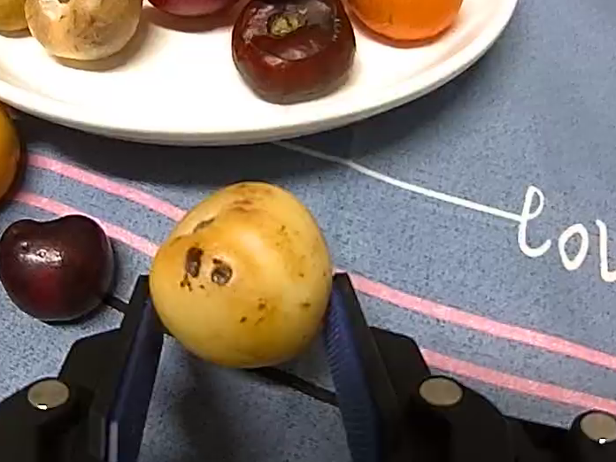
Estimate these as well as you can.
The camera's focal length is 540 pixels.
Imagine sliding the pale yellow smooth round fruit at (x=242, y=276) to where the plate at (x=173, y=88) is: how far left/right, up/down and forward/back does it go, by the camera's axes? Left 2.5 cm, up 4.5 cm, forward 8.9 cm
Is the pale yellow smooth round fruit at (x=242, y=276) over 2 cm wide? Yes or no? Yes
